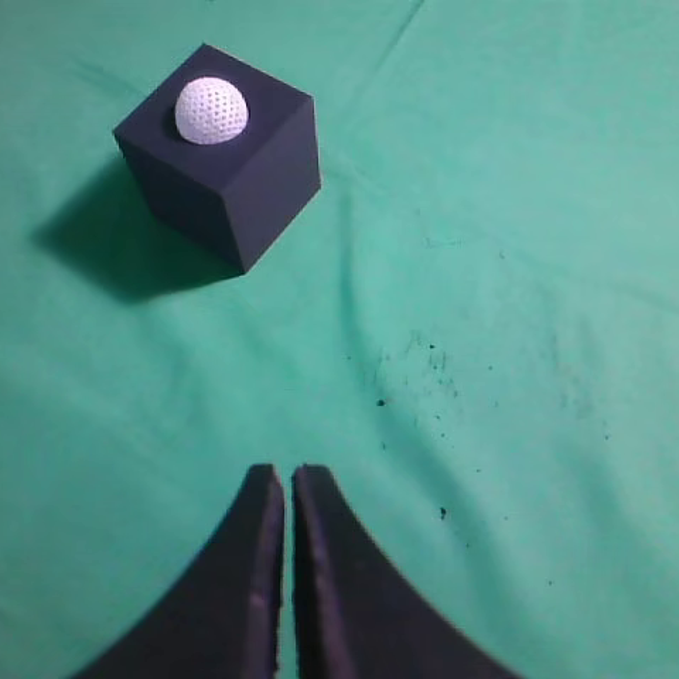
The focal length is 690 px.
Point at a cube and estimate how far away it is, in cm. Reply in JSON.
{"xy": [229, 194], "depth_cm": 36.4}
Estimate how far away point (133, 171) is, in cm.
41.4
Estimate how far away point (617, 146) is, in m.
0.448
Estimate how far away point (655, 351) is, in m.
0.380
